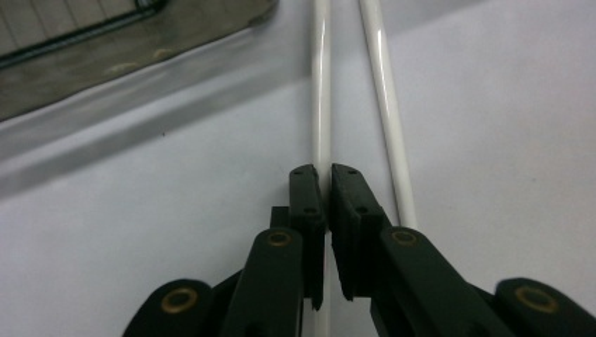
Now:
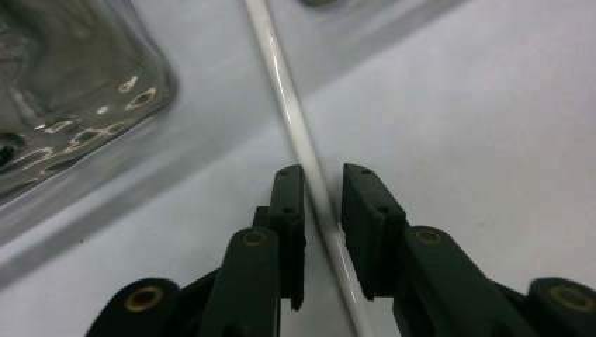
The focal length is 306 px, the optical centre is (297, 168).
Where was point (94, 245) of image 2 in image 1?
[175, 139]
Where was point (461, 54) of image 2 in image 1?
[532, 22]
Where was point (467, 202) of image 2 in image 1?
[521, 157]
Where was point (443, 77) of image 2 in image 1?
[513, 41]
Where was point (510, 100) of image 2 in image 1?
[570, 71]
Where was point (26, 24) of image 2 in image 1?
out of view
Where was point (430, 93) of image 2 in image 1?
[500, 53]
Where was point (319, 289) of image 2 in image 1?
hidden
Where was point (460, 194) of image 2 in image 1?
[515, 148]
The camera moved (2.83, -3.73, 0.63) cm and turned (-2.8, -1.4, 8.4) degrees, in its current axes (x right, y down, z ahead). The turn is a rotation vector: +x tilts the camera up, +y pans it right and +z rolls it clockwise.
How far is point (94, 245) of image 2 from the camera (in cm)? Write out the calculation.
Same point in image 1: (175, 139)
Lens distortion: small
Without the rotation = (175, 139) rotated by (2.8, 1.4, -8.4) degrees = (179, 142)
Parallax in y = 142 - 245 = -103 px
Pixels from centre = 142 - 168 = -26 px
Depth = (focal length * move down - pixels from centre * move ahead) / parallax = (306 * (-3.73) - (-26) * 0.63) / (-103) = (-1141.38 - (-16.38)) / (-103) = -1125 / (-103) = 10.9 cm
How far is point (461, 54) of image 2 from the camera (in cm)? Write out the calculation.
Same point in image 1: (532, 22)
Lens distortion: small
Without the rotation = (532, 22) rotated by (2.8, 1.4, -8.4) degrees = (525, -35)
Parallax in y = -35 - 54 = -89 px
Pixels from centre = -35 - 168 = -203 px
Depth = (focal length * move down - pixels from centre * move ahead) / parallax = (306 * (-3.73) - (-203) * 0.63) / (-89) = (-1141.38 - (-127.89)) / (-89) = -1013.49 / (-89) = 11.4 cm
